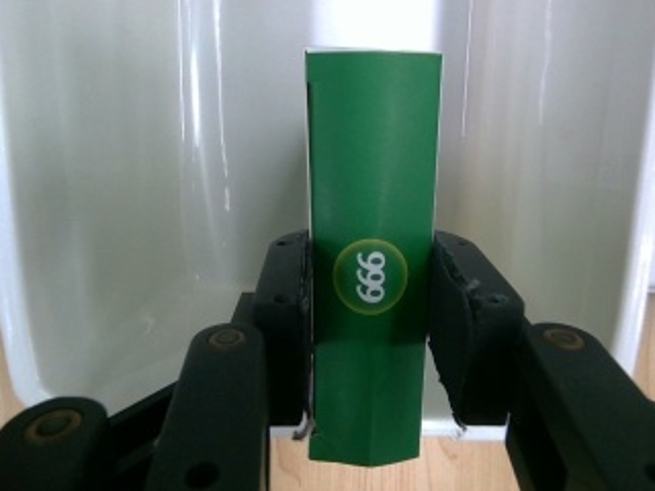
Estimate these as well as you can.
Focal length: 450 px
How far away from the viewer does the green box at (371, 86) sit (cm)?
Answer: 8.5
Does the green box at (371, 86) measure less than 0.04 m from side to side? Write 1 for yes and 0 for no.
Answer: 1
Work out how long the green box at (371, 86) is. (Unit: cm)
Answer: 9.0
